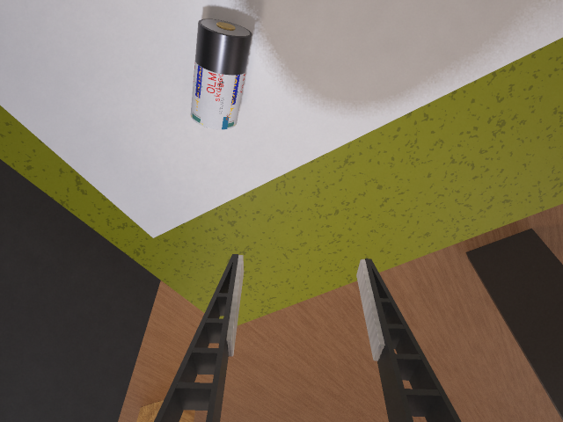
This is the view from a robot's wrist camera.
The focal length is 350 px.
How far back from the lens is the battery at pixel x=219, y=73? (Unit: cm) Number only. Answer: 21.4
300 centimetres — is the surface at x=245, y=360 closer than that to the camera? Answer yes or no. Answer: yes
which of the surface at x=435, y=320 and the surface at x=436, y=156 does the camera see from farther away Answer: surface at x=435, y=320
